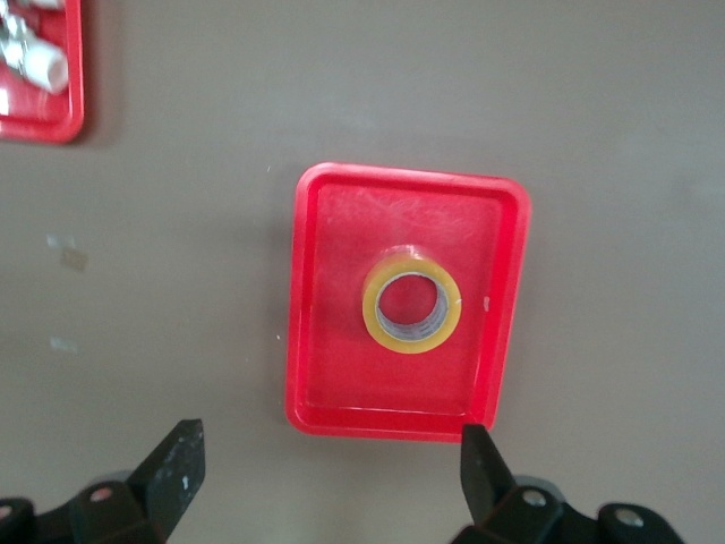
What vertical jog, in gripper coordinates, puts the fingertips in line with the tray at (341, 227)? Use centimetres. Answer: Up 7.3 cm.
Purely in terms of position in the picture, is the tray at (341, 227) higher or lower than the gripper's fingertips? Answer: Higher.
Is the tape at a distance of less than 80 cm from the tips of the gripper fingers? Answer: Yes.
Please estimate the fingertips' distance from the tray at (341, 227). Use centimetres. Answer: About 37.6 cm.
